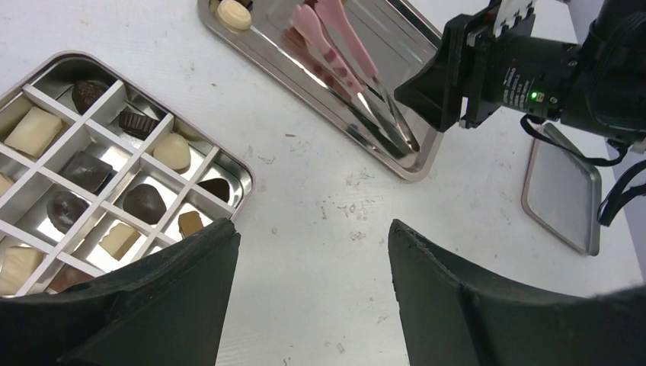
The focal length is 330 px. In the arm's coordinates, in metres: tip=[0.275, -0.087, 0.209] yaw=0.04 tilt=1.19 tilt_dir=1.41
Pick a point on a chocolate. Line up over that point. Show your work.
Chocolate: at (68, 206)
Spot straight below the gripper: (229, 251)
Offset right in the image ≈ -0.128 m
Offset up in the image ≈ 0.027 m
Image right, in the arm's axes = (cos(yaw), sin(yaw)) = (cos(0.04), sin(0.04)) = (0.999, 0.040)
Image up, in the arm's axes = (-sin(yaw), cos(yaw)) = (-0.040, 0.999)
Move = offset right × image right + offset up × image up = -0.128 × (0.999, 0.040) + 0.027 × (-0.040, 0.999) = (-0.129, 0.022) m
New position = tip + move = (0.275, -0.087) + (-0.129, 0.022) = (0.146, -0.065) m
Distance to move = √((-0.129)² + 0.022²) = 0.131 m
Lined up before the move (within 0.02 m)? 0.131 ≥ 0.02, so no
